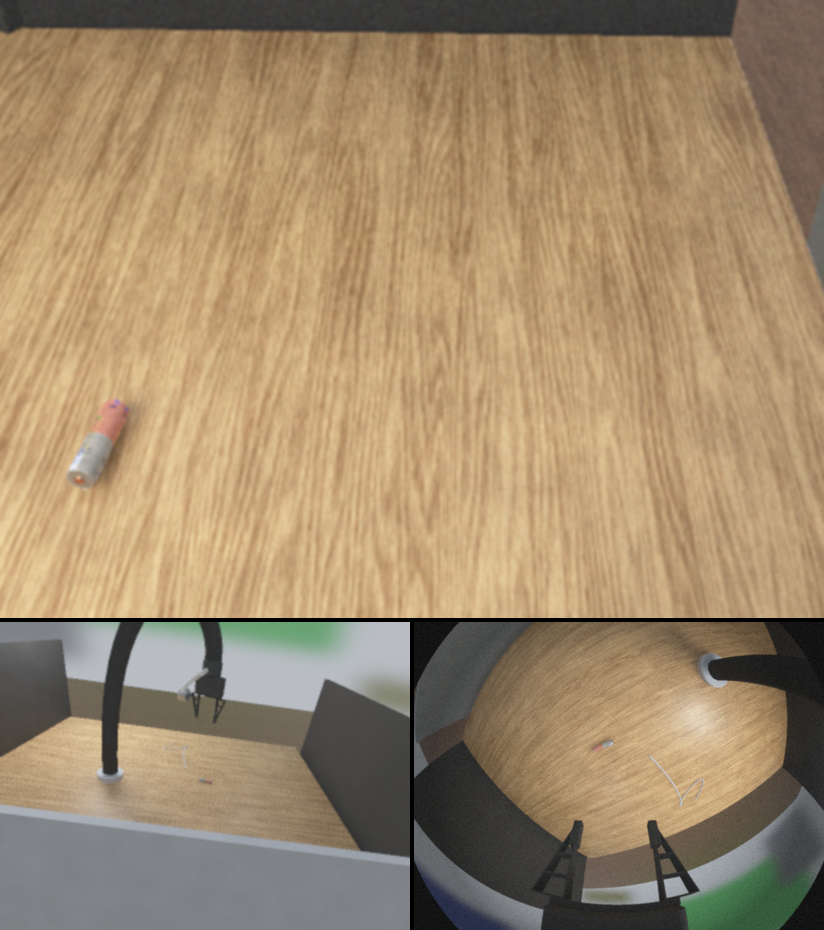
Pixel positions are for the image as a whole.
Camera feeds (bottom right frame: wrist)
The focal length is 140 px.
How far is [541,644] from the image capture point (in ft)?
0.589

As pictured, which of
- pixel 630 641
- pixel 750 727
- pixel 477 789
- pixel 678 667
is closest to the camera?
pixel 630 641

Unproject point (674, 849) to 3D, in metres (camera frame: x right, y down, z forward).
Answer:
(0.981, 1.299, 2.069)

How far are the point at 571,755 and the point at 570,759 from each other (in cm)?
1.4

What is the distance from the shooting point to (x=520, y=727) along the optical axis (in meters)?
0.295

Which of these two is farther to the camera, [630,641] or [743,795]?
[743,795]

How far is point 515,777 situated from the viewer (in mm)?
387

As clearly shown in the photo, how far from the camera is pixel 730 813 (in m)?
1.599

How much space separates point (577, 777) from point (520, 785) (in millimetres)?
238

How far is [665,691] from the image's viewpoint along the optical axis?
25.9cm

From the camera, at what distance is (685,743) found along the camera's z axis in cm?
32.8

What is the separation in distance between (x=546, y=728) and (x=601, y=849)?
0.600 m

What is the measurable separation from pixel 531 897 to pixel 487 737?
61.8 centimetres

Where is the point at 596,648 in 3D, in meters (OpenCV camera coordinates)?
(-0.049, -0.273, 0.204)

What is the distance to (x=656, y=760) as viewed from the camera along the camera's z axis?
1.172 ft

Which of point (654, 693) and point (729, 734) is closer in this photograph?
point (654, 693)

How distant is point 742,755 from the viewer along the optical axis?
338 mm

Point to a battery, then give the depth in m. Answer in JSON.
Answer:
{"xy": [603, 745], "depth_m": 0.320}
